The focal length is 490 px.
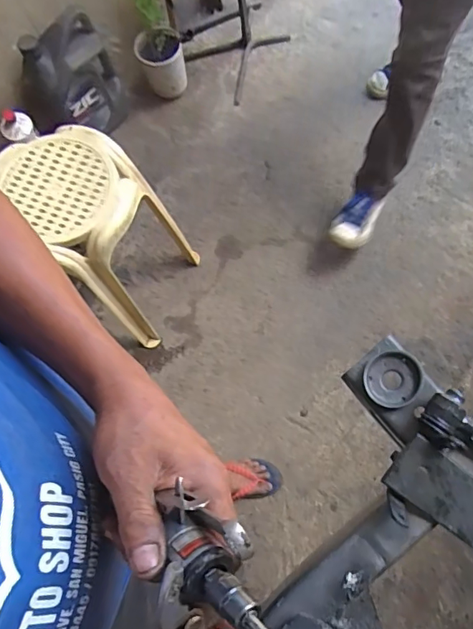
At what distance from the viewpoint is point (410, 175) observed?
4.892 feet

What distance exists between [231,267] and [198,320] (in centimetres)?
17.8

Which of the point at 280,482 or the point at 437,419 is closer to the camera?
the point at 437,419

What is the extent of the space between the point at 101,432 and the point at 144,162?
141.4 cm

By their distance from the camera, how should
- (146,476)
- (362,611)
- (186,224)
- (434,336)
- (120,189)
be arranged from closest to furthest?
(146,476) < (362,611) < (120,189) < (434,336) < (186,224)

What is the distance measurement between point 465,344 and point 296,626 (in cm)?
97.6

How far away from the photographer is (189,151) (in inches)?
63.76

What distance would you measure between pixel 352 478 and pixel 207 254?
759mm

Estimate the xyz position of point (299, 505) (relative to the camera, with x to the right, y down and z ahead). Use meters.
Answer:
(0.161, 0.489, 1.168)

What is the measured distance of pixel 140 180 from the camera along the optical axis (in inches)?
44.77

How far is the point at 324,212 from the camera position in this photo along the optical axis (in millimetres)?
1468

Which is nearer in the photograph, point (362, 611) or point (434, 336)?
point (362, 611)

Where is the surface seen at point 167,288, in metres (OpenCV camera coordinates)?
(-0.182, -0.060, 1.434)

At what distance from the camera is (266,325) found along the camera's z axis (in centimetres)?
137.4

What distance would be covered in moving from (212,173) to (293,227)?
1.018ft

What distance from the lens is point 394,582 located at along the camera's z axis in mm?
1075

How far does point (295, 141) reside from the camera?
5.207 ft

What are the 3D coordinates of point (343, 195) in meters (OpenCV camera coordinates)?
(0.335, -0.348, 1.540)

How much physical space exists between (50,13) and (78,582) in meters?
1.527

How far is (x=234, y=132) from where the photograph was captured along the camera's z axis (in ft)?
5.294

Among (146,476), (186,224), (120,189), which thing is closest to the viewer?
(146,476)

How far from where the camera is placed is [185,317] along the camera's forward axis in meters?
1.427
